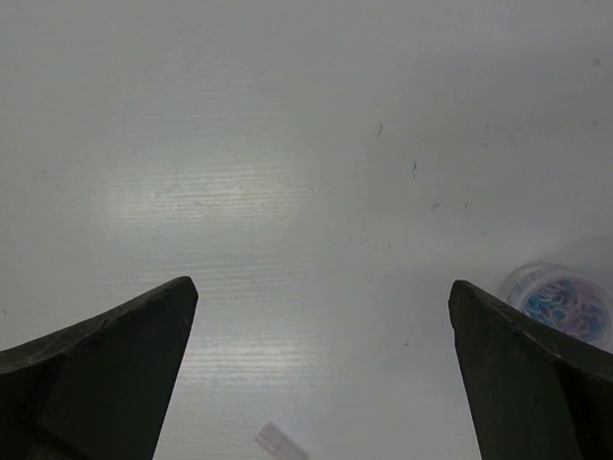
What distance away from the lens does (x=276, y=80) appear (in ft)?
1.061

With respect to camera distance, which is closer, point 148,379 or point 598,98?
point 148,379

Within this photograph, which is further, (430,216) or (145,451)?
(430,216)

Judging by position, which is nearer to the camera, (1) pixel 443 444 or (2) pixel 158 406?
(2) pixel 158 406

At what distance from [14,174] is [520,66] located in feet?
1.277

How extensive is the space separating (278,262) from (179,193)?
0.299ft

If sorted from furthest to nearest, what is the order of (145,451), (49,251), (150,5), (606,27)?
1. (49,251)
2. (150,5)
3. (606,27)
4. (145,451)

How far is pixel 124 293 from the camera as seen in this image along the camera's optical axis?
35.2 cm

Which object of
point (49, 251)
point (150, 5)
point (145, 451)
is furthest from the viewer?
point (49, 251)

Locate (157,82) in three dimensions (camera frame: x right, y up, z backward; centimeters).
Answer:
(-11.1, 11.0, -34.2)

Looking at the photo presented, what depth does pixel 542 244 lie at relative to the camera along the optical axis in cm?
29.1

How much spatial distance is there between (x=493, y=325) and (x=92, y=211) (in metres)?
0.329

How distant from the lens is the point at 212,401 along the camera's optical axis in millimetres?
340

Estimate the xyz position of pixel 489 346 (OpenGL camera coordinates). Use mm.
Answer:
(45, -29, -107)

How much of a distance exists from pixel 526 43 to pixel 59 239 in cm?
37.3

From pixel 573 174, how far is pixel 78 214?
0.363 metres

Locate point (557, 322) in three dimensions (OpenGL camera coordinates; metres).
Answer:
(0.147, -0.054, -0.249)

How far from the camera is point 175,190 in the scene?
341mm

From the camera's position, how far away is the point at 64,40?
35.6cm

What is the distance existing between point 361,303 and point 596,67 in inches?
8.79

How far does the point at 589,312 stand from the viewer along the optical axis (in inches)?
9.73

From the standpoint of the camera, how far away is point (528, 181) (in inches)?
11.47

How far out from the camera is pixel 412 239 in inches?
12.11
